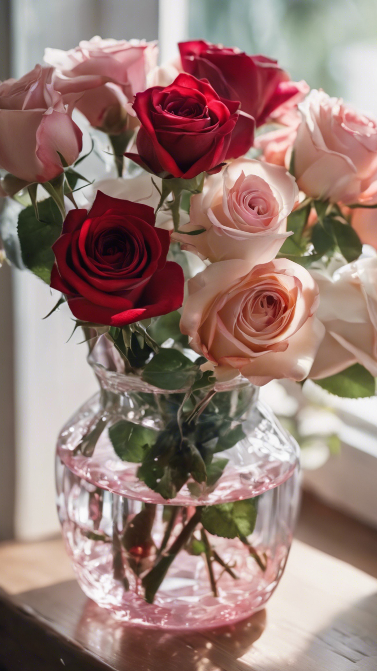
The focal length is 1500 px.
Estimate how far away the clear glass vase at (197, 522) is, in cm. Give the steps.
Edges: (104, 336), (104, 607)
Physical size ≈ 17.5 cm
Apparent size = 607 − 336 = 271 px
Depth = focal length × physical size / apparent size = 1500 × 17.5 / 271 = 96.9 cm
